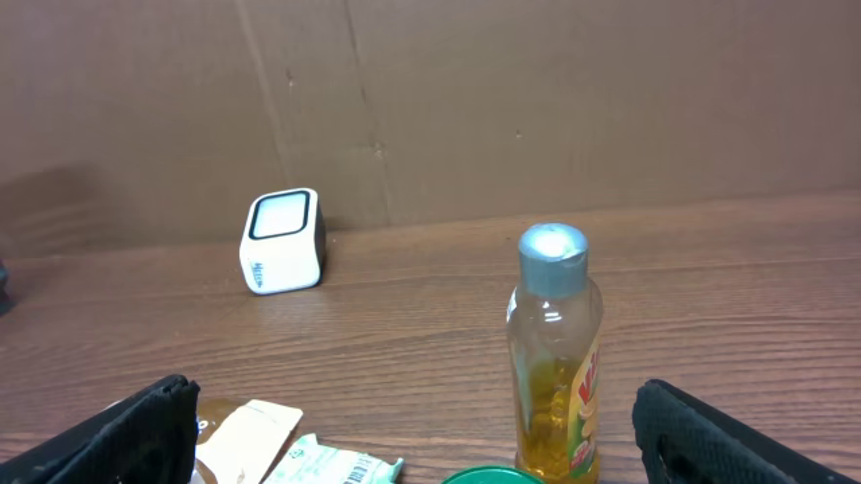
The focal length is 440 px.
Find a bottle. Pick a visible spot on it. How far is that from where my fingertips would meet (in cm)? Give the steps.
Where the fingertips would meet: at (425, 400), depth: about 9.5 cm
Bottle: at (554, 304), depth: about 19.8 cm
Ahead = object depth - fingertip depth = 19.8 - 9.5 = 10.3 cm
Right of the fingertips: about 5.8 cm
Down from the fingertips: about -0.6 cm
Straight-line distance = sqrt(ahead^2 + right^2 + down^2) = sqrt(10.3^2 + 5.8^2 + (-0.6)^2) = 11.8 cm
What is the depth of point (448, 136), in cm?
58.5
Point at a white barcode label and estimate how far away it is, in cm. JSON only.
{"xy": [363, 464], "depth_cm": 27.0}
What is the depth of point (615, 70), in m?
0.519
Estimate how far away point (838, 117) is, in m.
0.503
